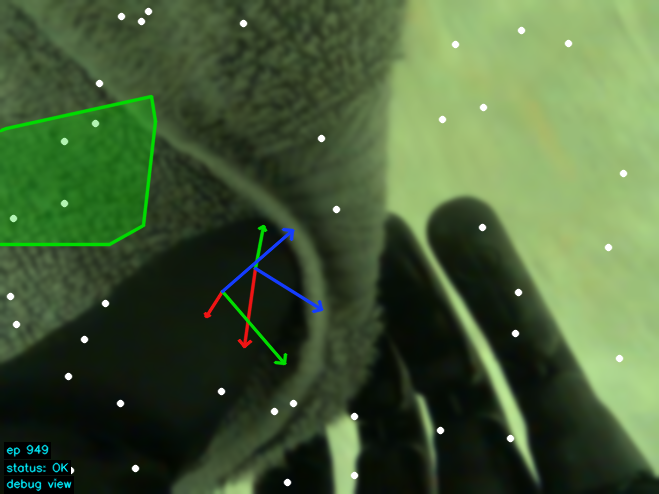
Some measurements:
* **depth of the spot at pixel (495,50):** 52.6 centimetres
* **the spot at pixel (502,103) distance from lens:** 53.5 centimetres
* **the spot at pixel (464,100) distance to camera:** 53.7 centimetres
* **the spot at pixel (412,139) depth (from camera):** 54.7 centimetres
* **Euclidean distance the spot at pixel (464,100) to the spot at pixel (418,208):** 11.8 centimetres
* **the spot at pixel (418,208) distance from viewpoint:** 56.4 centimetres
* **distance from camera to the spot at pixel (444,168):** 55.2 centimetres
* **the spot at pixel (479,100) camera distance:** 53.6 centimetres
